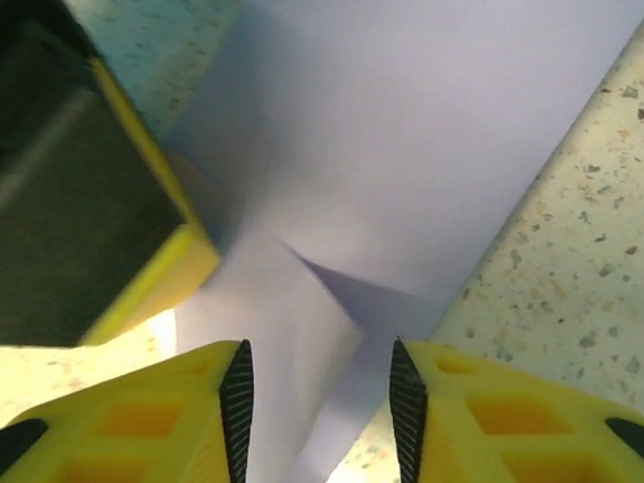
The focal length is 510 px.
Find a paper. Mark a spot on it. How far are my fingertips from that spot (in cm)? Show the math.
Where the fingertips would meet: at (321, 366), depth ≈ 9.3 cm
Paper: at (416, 80), depth ≈ 13.7 cm
Ahead = object depth - fingertip depth = 13.7 - 9.3 = 4.4 cm
Right of the fingertips ≈ 2.6 cm
Down from the fingertips ≈ -6.1 cm
Straight-line distance = √(ahead² + right² + down²) = √(4.4² + 2.6² + (-6.1)²) = 8.0 cm
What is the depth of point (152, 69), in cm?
16.8
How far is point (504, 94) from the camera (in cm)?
12.9
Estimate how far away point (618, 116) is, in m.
0.12
